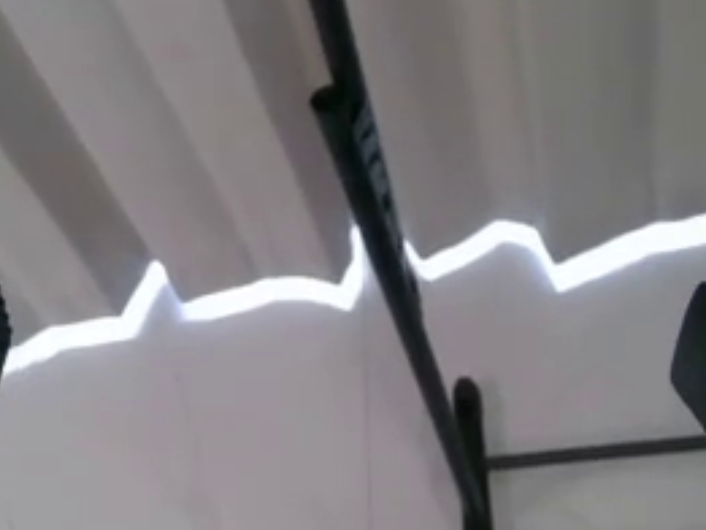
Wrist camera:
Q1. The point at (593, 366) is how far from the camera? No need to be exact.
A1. 1.2 metres

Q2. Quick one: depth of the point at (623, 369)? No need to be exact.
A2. 1.2 metres

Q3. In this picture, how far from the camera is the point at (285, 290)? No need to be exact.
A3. 1.4 metres

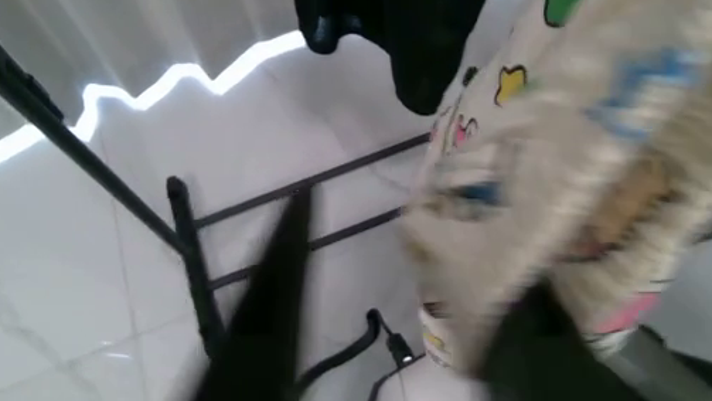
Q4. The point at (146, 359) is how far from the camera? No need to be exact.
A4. 0.8 metres

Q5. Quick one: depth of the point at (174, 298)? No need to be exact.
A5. 0.9 metres

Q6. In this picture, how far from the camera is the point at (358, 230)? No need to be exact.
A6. 0.9 metres

